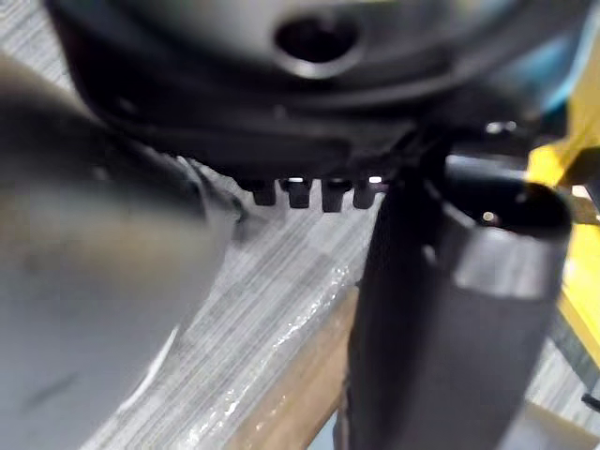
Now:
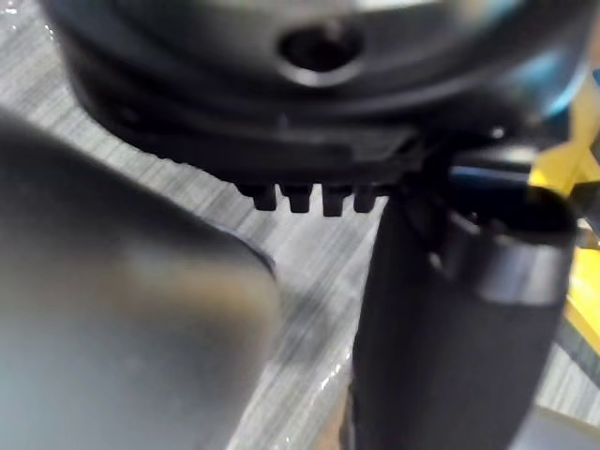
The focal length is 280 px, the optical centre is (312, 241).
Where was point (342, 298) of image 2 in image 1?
[314, 252]
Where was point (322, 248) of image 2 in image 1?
hidden
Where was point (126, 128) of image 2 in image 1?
on the gripper
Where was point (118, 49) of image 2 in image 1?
on the gripper
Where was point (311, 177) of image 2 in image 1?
on the gripper
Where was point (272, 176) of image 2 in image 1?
on the gripper
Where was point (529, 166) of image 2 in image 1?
on the gripper
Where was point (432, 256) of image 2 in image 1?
on the gripper
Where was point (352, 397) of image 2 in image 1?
on the gripper
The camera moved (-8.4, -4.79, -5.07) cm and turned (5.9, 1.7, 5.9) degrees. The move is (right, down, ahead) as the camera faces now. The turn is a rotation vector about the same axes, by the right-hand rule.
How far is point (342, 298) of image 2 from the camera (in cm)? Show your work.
Same point in image 1: (314, 252)
Lens distortion: small
Without the rotation = (314, 252) rotated by (-5.9, -1.7, -5.9) degrees = (308, 281)
Disparity in x = 308 − 342 = -34 px
Pixels from centre = 308 − 312 = -4 px
Depth = (focal length × move right − pixels from centre × move ahead) ÷ disparity = (280 × (-8.4) − (-4) × (-5.07)) ÷ (-34) = (-2352 − 20.28) ÷ (-34) = -2372.28 ÷ (-34) = 69.8 cm
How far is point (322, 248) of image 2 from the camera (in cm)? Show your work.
Same point in image 1: hidden, so can't triangulate
Depth by eye ≈ 68.3 cm
